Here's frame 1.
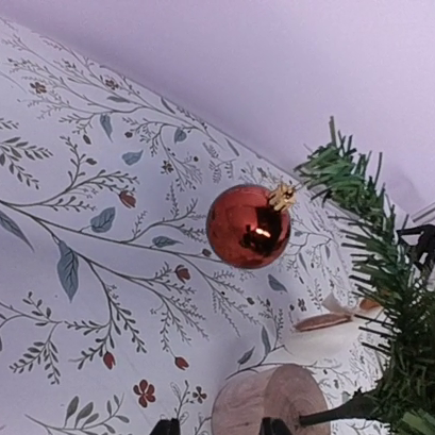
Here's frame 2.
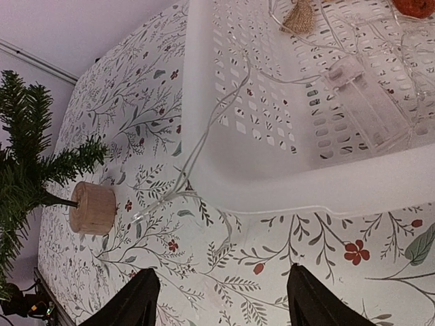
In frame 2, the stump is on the left.
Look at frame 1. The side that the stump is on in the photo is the right.
